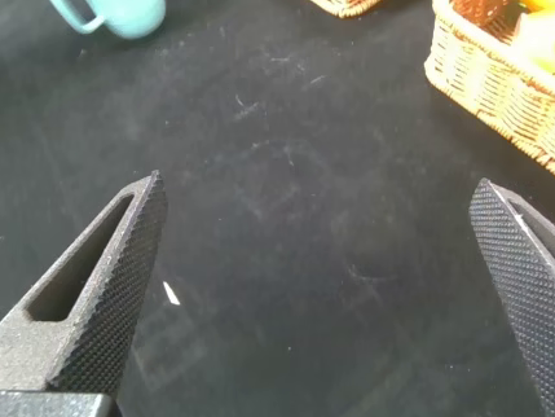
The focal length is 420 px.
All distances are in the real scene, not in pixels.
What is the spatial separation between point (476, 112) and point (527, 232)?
255 millimetres

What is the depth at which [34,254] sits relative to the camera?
0.355 metres

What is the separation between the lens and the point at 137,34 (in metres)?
0.444

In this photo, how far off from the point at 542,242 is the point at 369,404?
7.33 inches

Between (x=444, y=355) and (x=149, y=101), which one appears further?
(x=149, y=101)

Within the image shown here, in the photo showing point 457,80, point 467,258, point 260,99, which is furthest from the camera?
point 260,99

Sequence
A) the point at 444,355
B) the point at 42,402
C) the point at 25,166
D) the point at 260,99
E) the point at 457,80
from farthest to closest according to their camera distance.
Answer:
the point at 25,166 → the point at 260,99 → the point at 457,80 → the point at 444,355 → the point at 42,402

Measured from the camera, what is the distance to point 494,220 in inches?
4.18

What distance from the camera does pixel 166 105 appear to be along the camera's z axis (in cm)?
40.0

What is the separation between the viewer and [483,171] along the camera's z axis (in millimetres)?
295

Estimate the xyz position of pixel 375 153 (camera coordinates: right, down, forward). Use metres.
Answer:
(0.076, -0.042, 0.323)

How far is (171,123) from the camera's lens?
38.7 centimetres

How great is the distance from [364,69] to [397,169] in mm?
107

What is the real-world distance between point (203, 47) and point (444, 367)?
35.8 centimetres

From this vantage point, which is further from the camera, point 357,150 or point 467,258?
point 357,150

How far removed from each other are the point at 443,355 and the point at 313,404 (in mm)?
83

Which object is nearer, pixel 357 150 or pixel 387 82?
pixel 357 150

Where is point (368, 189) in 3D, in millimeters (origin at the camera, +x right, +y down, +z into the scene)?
(67, -14, 310)

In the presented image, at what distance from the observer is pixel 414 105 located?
33.5 centimetres

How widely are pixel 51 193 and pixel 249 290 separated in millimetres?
215

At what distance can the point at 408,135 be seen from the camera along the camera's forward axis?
32.4 cm

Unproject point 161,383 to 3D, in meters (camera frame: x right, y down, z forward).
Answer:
(-0.077, 0.117, 0.280)

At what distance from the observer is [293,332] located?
0.274m
